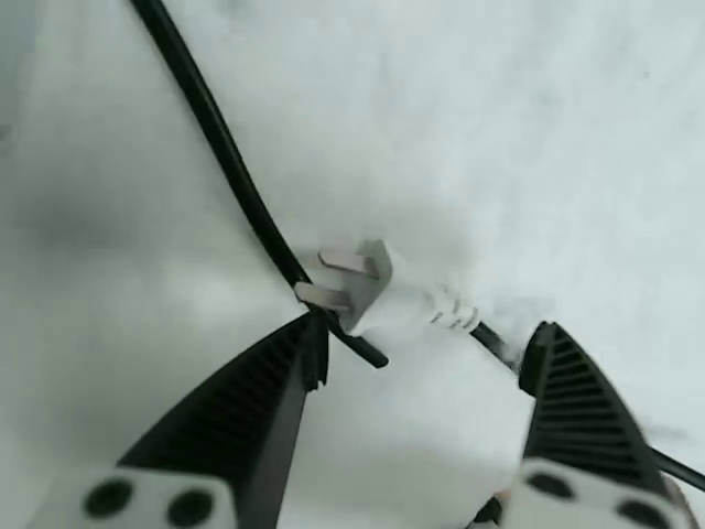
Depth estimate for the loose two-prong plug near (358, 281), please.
~133 mm
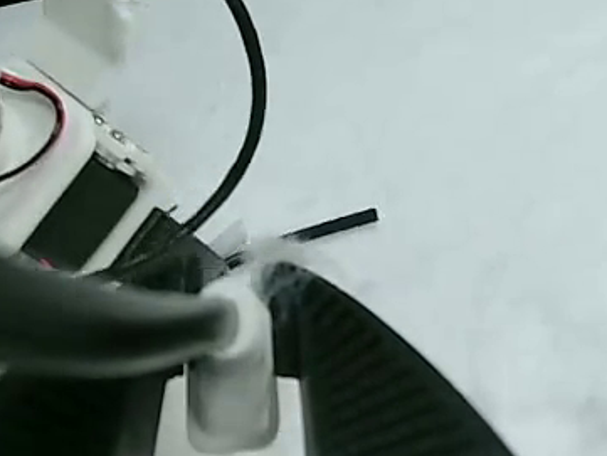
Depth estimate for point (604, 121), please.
~290 mm
